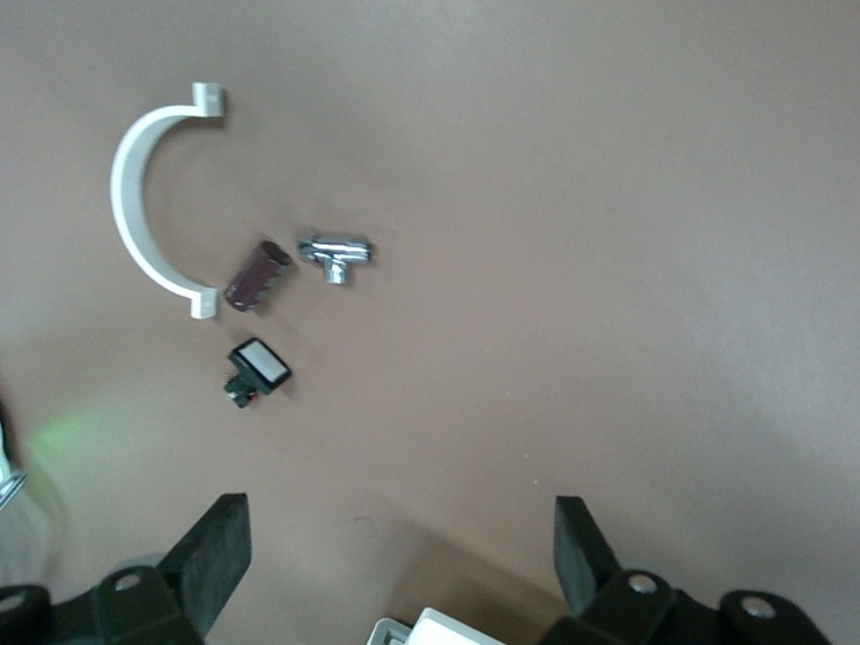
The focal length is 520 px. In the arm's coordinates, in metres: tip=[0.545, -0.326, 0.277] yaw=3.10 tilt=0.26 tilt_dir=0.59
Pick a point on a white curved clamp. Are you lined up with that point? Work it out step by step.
White curved clamp: pixel (141, 137)
Going straight down, the gripper lands at: (491, 324)
Offset right in the image ~ -0.297 m
Offset up in the image ~ 0.158 m
Image right, in the arm's axes = (cos(yaw), sin(yaw)) = (cos(3.10), sin(3.10)) = (-0.999, 0.042)
Image up, in the arm's axes = (-sin(yaw), cos(yaw)) = (-0.042, -0.999)
Move = offset right * image right + offset up * image up = -0.297 * (-0.999, 0.042) + 0.158 * (-0.042, -0.999) = (0.290, -0.170) m
New position = tip + move = (0.545, -0.326) + (0.290, -0.170) = (0.835, -0.496) m
Distance to move = sqrt(0.290**2 + (-0.170)**2) = 0.336 m
Lined up (within 0.02 m)? 0.336 >= 0.02, so no
